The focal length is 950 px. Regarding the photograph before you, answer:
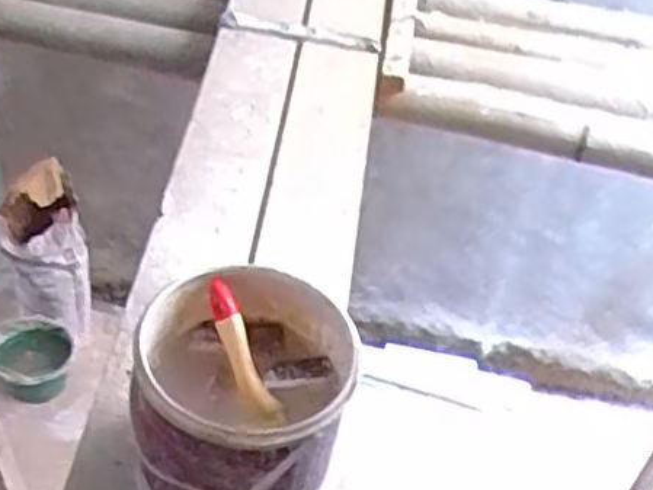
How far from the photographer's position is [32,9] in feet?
6.29

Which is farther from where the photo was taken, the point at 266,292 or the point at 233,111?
the point at 233,111

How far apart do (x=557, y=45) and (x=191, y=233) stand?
882 mm

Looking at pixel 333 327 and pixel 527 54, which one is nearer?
pixel 333 327

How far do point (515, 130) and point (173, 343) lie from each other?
940 mm

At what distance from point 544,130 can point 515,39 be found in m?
0.26

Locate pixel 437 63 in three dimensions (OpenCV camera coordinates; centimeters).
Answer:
(19.7, -32.5, 174.1)

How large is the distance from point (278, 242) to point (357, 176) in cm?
15.8

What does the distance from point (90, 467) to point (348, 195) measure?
0.54 metres

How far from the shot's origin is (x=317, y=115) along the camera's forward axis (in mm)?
1340

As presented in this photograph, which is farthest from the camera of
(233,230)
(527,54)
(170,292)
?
(527,54)

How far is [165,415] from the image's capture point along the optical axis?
0.73 metres

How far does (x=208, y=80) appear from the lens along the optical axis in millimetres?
1515

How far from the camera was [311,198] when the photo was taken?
1252 millimetres

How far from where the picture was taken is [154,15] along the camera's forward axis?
6.954ft

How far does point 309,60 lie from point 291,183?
29.7cm

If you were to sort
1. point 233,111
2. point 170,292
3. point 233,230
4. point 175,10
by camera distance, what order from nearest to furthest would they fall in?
1. point 170,292
2. point 233,230
3. point 233,111
4. point 175,10

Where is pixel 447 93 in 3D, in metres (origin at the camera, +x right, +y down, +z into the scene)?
(0.197, -0.248, 1.593)

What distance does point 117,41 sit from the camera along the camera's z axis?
1.72m

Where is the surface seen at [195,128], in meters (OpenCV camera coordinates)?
(-0.182, -0.162, 1.324)

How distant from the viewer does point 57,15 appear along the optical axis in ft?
6.08

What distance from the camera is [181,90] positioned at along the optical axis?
266.8 centimetres
